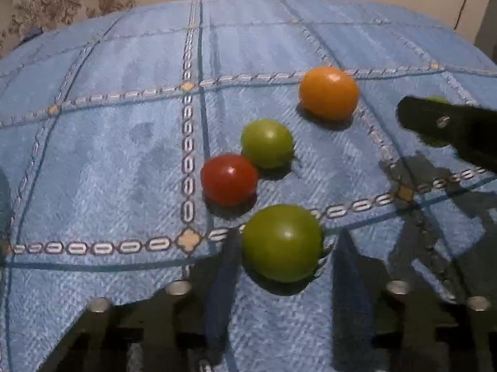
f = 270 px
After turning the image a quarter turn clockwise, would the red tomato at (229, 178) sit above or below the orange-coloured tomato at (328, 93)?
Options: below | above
above

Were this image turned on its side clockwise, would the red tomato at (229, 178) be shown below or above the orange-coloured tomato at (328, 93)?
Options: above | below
above

